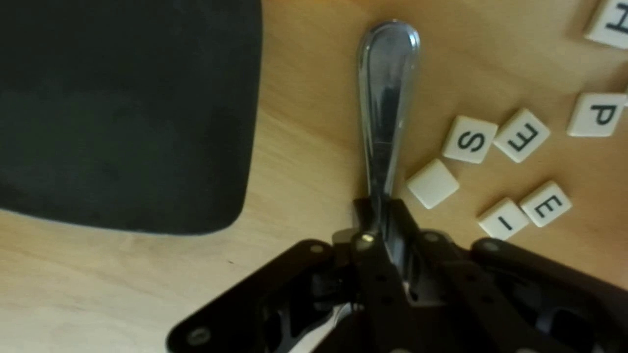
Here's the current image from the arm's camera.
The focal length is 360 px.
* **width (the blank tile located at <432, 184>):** 2 cm
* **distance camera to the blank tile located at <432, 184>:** 16 cm
